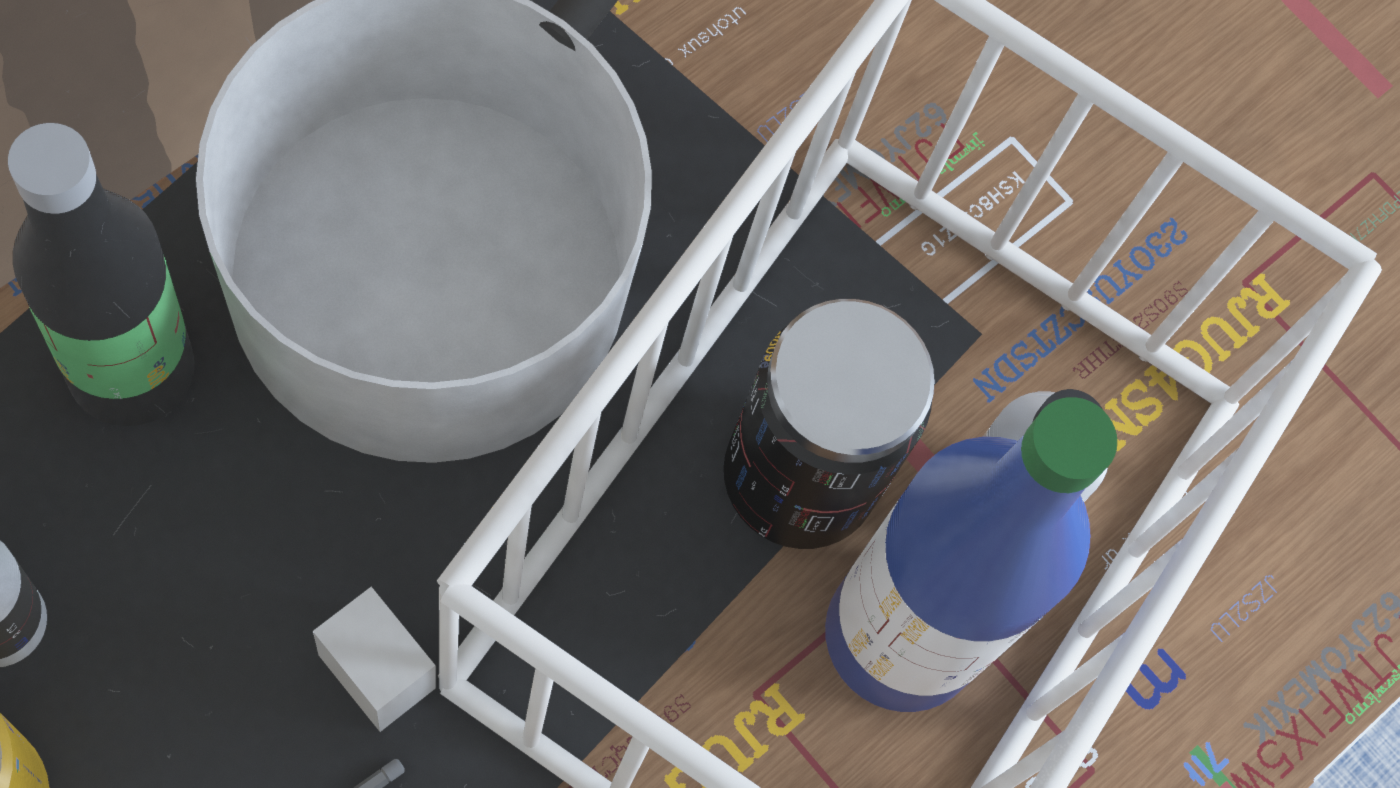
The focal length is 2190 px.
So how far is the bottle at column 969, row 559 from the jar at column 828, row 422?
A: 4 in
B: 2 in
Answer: A
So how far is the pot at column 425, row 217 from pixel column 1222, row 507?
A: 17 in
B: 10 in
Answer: A
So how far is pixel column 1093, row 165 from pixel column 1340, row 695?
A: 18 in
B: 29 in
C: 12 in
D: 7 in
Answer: C
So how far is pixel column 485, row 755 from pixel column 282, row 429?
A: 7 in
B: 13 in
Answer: A
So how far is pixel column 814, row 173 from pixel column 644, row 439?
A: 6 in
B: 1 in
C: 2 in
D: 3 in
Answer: A
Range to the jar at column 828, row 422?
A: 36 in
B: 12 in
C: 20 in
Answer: A
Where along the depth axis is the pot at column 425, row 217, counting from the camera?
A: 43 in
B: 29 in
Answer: A
